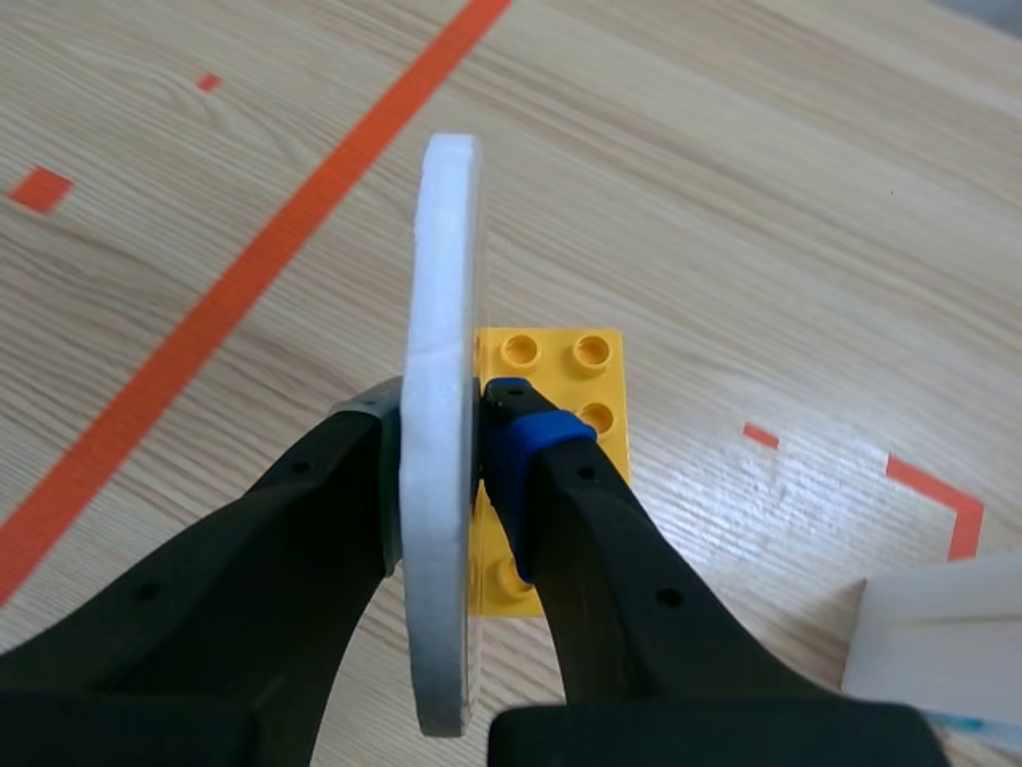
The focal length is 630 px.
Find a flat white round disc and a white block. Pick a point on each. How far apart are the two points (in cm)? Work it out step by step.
Flat white round disc: at (439, 240), depth ≈ 8.6 cm
White block: at (942, 641), depth ≈ 19.0 cm
Offset in the image plane ≈ 17.3 cm
Depth offset = 19.0 − 8.6 = 10.4 cm
Straight-line distance = √(offset in the image plane² + depth offset²) = √(17.3² + 10.4²) = 20.2 cm
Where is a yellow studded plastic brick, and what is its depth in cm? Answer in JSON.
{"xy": [559, 360], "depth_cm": 16.9}
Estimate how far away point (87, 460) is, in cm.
22.7
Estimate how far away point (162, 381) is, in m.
0.24
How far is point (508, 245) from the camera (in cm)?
28.4
